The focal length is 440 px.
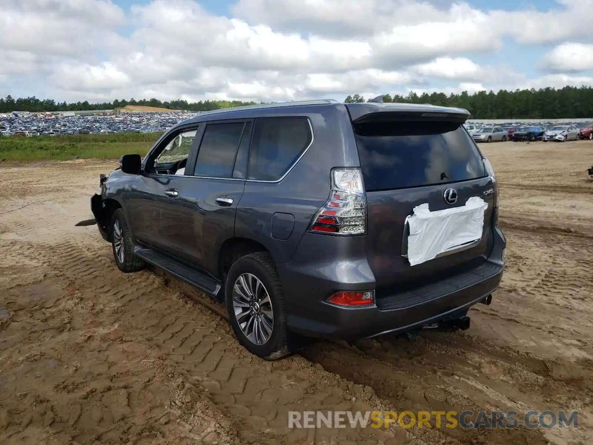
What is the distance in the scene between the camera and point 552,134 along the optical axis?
36.6m

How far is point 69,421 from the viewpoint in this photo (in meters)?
2.83

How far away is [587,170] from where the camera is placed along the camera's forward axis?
14.5 metres

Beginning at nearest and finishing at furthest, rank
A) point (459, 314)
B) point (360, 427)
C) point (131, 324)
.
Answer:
point (360, 427), point (459, 314), point (131, 324)

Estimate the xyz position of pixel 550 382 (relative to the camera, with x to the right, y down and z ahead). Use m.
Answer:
(1.85, 1.16, 3.23)

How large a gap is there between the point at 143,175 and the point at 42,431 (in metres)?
2.92

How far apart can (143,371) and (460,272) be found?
2551 millimetres

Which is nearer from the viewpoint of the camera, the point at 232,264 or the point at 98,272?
the point at 232,264

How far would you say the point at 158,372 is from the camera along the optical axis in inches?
134

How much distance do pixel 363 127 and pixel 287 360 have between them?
1.93m

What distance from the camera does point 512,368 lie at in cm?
340

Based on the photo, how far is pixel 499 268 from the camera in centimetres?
354

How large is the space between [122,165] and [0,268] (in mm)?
2783

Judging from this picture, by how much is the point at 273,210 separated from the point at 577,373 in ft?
8.46

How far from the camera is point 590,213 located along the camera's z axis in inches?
349

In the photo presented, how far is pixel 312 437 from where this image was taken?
270cm

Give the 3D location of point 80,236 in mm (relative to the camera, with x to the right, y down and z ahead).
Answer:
(-3918, 245, 8055)

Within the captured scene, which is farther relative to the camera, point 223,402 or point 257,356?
point 257,356

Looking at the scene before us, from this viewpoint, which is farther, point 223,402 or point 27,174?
point 27,174

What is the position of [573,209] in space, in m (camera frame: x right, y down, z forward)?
(5.79, -0.28, 9.31)

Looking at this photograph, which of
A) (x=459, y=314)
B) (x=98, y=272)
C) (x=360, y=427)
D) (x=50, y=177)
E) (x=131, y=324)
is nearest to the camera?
(x=360, y=427)

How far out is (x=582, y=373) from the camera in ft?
10.9

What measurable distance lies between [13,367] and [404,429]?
302cm
